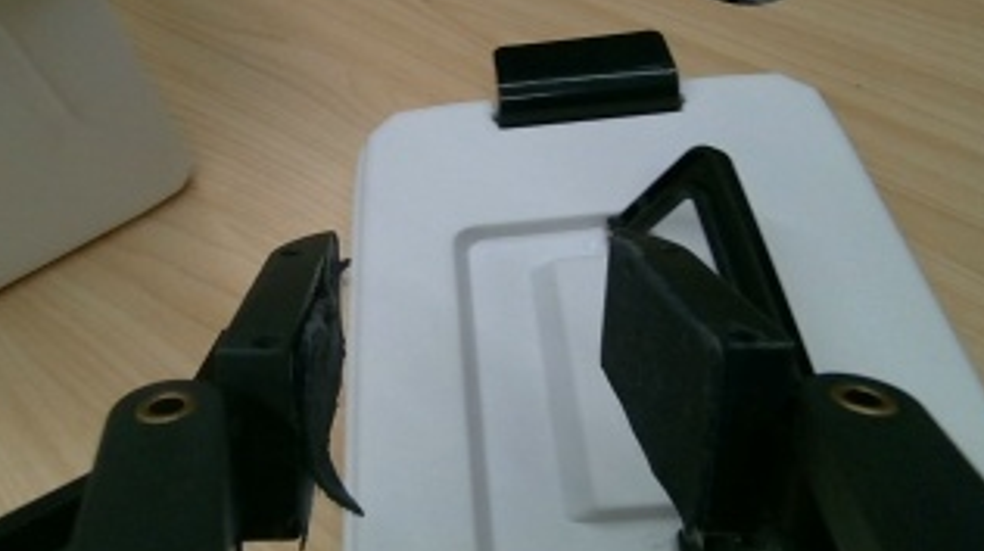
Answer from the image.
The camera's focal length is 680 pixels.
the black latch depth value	245 mm
